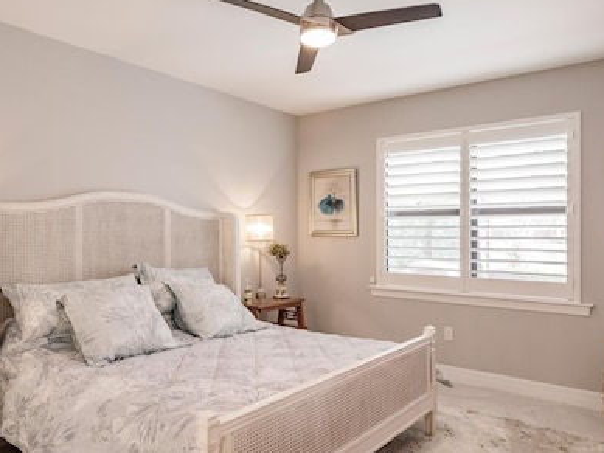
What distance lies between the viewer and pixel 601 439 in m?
3.21

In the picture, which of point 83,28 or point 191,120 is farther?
point 191,120

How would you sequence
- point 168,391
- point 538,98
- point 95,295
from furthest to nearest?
1. point 538,98
2. point 95,295
3. point 168,391

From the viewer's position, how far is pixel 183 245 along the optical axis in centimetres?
414

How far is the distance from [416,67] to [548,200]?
1521mm

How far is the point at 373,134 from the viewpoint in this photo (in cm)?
502

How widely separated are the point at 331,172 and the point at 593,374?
2.98m

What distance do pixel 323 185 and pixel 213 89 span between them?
155cm

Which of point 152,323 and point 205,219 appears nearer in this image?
point 152,323

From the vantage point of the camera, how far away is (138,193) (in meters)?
3.90

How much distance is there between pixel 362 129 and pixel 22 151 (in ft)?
10.3

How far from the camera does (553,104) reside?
4.02 meters

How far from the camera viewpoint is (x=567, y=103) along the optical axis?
396 centimetres

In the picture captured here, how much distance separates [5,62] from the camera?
315cm

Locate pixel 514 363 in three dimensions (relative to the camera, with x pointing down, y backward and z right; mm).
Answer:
(1171, -4184, 1807)

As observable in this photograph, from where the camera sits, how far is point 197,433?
1.72 metres

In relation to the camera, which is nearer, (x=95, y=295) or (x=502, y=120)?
(x=95, y=295)

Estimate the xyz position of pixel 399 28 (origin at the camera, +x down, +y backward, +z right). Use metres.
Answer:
(-1.27, -3.22, 0.63)

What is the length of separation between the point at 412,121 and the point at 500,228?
132 centimetres

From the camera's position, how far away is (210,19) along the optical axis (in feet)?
10.1

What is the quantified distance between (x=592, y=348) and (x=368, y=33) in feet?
9.60

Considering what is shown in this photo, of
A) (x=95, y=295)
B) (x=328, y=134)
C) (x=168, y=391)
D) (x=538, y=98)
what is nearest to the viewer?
(x=168, y=391)

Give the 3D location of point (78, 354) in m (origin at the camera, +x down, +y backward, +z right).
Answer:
(0.74, -2.80, -1.29)
